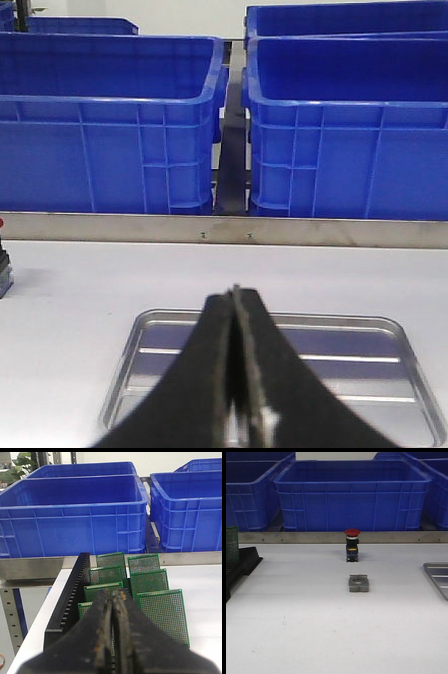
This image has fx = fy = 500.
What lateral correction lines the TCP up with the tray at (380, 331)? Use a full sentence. To be in line with the tray at (380, 331), the fingertips should slide 133 mm right.
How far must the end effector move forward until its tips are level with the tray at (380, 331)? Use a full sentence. Only counting the approach direction, the tray at (380, 331) is forward of the fingertip plane by 278 mm.
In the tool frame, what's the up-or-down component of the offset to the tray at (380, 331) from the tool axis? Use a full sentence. In gripper coordinates, the vertical delta from the gripper's pointing axis to the tray at (380, 331) is 201 mm down.
